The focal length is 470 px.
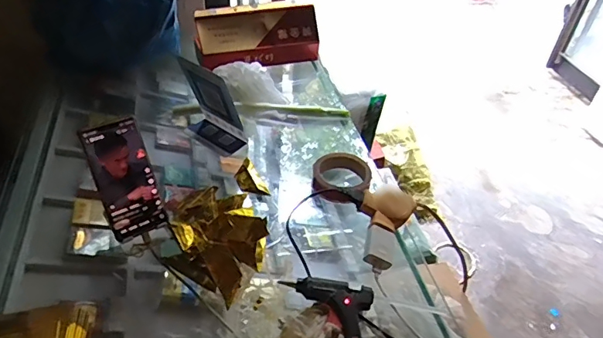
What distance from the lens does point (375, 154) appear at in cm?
120.9

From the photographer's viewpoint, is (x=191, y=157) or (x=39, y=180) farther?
(x=191, y=157)

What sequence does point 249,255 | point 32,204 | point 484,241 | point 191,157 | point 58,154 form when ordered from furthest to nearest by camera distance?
point 484,241 > point 191,157 > point 58,154 > point 32,204 > point 249,255

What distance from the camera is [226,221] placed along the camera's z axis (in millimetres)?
648

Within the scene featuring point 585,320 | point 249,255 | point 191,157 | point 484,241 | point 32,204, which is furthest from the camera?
point 484,241

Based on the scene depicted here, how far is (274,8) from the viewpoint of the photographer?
1.049 m

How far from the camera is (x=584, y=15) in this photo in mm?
2405

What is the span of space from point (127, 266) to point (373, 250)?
37.2 centimetres

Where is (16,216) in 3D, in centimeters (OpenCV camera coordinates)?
(-43.9, 7.3, 72.5)

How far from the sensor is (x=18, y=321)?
0.552 metres

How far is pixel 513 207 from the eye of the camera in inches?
73.65

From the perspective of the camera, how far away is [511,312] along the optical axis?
155.2 cm

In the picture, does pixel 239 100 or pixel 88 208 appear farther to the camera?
pixel 239 100

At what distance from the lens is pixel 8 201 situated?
2.443 ft

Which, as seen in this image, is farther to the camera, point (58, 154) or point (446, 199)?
point (446, 199)

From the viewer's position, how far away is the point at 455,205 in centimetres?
184.2

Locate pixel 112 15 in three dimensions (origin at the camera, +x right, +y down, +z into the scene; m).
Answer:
(-0.356, -0.289, 0.885)

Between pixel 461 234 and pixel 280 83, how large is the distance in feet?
2.978

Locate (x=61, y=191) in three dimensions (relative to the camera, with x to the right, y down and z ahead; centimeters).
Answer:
(-39.9, 3.8, 78.0)

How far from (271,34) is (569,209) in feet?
4.972

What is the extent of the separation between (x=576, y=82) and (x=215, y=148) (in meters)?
2.223

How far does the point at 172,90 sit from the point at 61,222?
0.461m

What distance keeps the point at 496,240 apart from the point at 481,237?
5.7 cm
